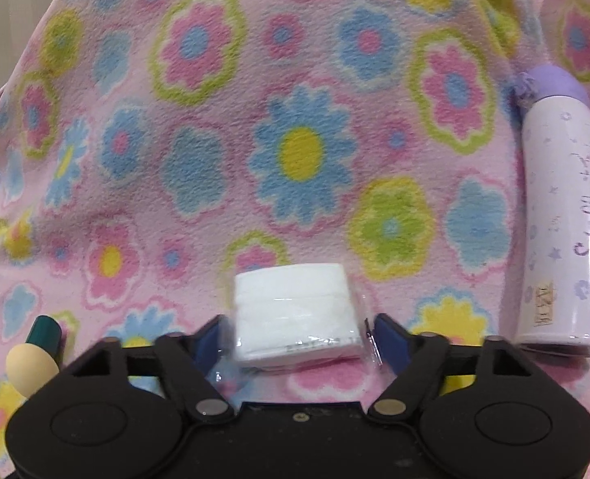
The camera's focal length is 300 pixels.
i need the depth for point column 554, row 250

approximately 10.4 centimetres

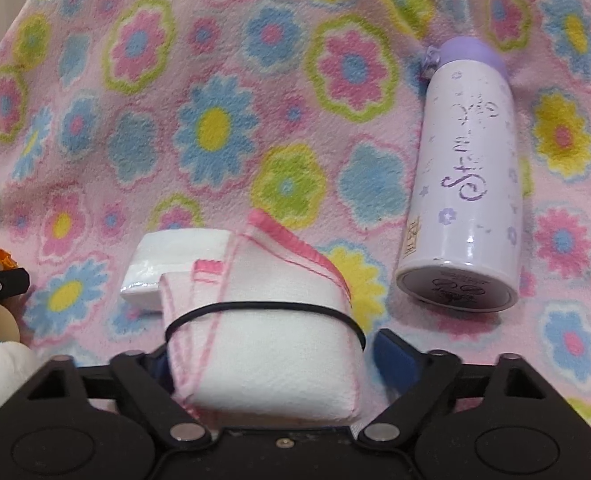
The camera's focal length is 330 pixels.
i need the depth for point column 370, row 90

approximately 21.1 centimetres

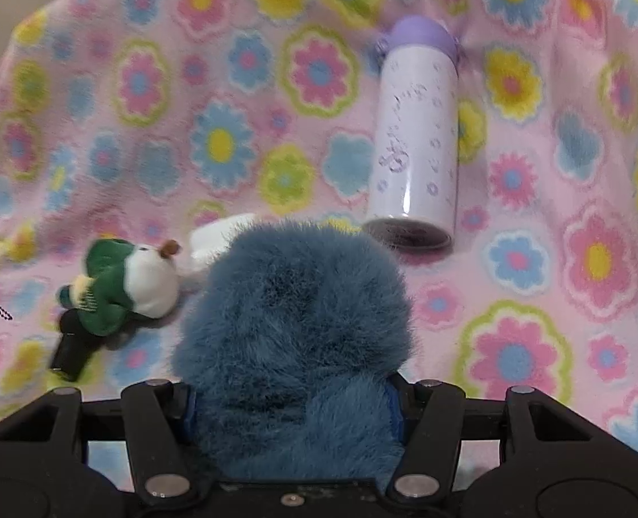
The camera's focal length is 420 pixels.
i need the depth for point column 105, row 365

approximately 28.9 centimetres

